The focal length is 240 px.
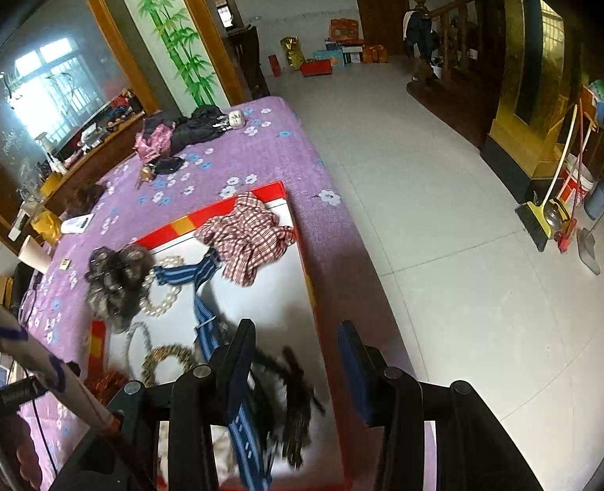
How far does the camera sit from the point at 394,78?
2.328 metres

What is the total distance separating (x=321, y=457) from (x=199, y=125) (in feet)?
1.714

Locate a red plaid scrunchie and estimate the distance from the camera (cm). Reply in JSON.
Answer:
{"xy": [248, 236], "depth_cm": 20.3}

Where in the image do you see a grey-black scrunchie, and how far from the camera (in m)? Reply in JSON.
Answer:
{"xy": [115, 278], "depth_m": 0.201}

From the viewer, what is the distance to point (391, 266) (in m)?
1.000

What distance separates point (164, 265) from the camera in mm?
246

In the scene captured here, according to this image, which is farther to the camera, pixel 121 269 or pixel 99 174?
pixel 99 174

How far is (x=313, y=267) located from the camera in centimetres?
21.2

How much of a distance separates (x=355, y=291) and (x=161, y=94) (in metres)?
0.823

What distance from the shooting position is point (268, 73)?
313.8 cm

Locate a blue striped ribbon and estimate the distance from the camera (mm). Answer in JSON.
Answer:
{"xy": [181, 275], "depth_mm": 206}

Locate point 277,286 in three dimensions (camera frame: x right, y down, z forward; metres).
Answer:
(-0.020, 0.034, 0.198)

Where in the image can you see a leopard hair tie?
(162, 362)

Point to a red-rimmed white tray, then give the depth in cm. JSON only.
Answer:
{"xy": [268, 188], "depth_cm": 23.8}

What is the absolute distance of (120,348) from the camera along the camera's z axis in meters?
0.200

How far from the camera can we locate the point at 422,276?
0.942 m

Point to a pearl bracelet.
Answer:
(164, 304)

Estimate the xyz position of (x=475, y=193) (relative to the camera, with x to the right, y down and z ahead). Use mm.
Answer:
(1013, -323, 1127)

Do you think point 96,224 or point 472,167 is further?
point 472,167

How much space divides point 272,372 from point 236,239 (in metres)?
0.112

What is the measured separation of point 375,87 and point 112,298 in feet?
9.445

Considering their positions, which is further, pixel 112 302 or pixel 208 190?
pixel 208 190

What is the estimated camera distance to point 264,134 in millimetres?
380
